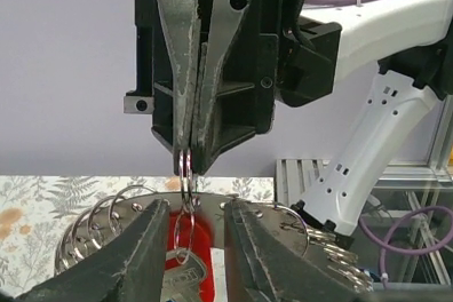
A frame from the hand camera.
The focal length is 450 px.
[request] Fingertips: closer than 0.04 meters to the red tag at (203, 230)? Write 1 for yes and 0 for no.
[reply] 1
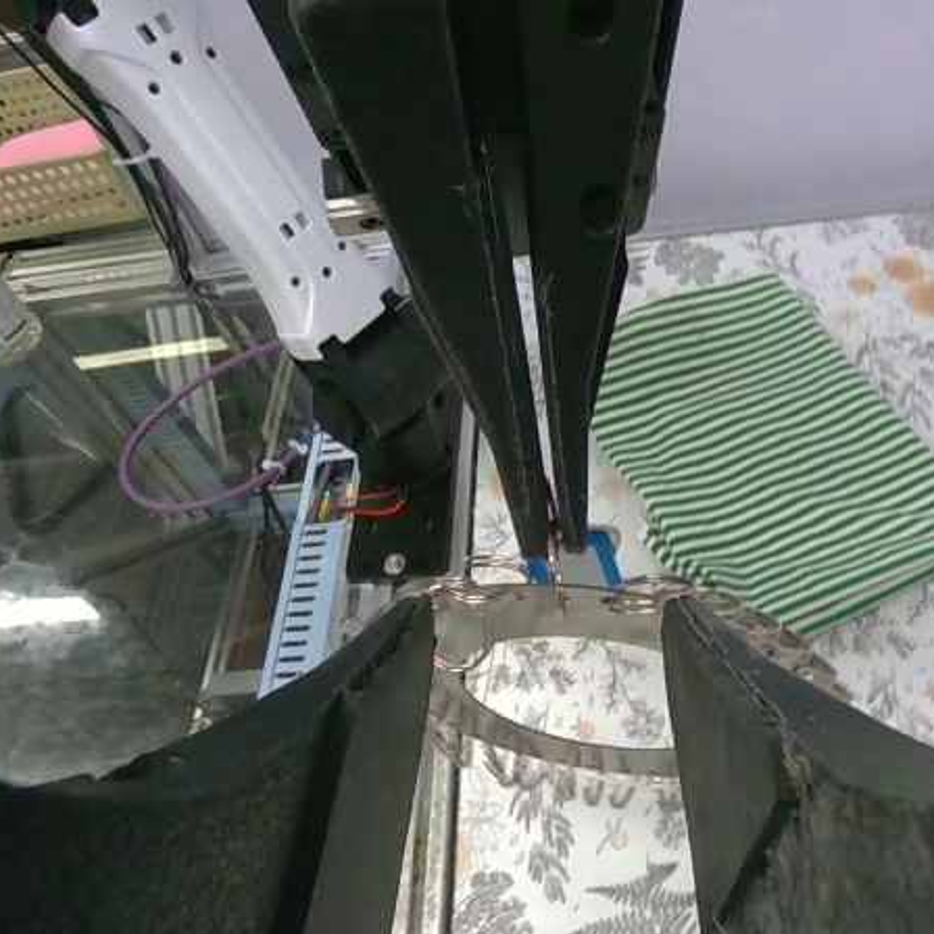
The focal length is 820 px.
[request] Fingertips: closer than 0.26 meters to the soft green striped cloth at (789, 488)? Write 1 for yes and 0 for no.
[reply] 0
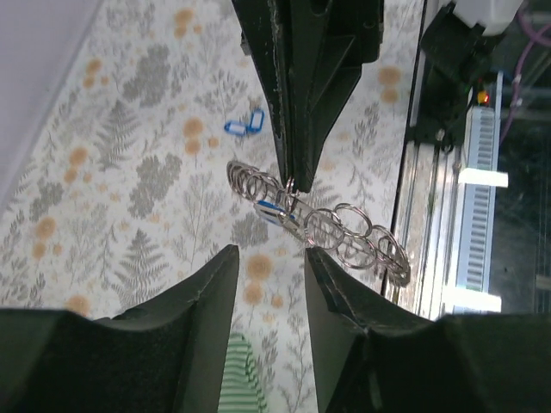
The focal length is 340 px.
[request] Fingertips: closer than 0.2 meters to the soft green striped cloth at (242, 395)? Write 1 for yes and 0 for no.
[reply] 0
